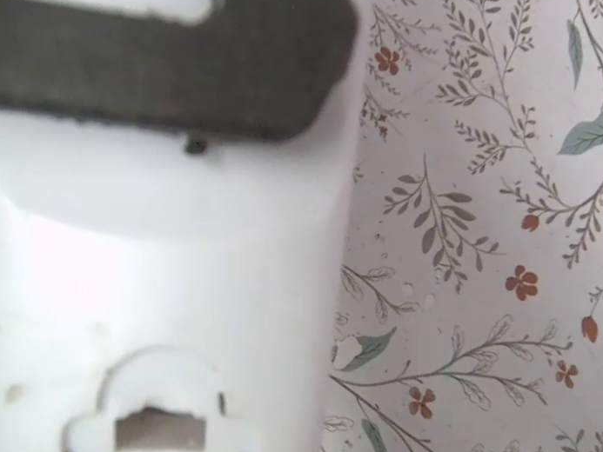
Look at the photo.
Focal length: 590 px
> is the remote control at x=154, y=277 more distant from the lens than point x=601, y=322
No.
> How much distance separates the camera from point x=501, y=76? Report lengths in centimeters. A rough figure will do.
Approx. 34 cm.
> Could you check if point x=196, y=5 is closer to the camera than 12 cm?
Yes.
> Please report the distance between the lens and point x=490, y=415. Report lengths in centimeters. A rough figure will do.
Approx. 27 cm.
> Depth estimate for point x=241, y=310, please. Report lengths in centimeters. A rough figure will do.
Approx. 7 cm.
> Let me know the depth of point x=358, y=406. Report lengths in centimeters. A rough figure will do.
Approx. 26 cm.
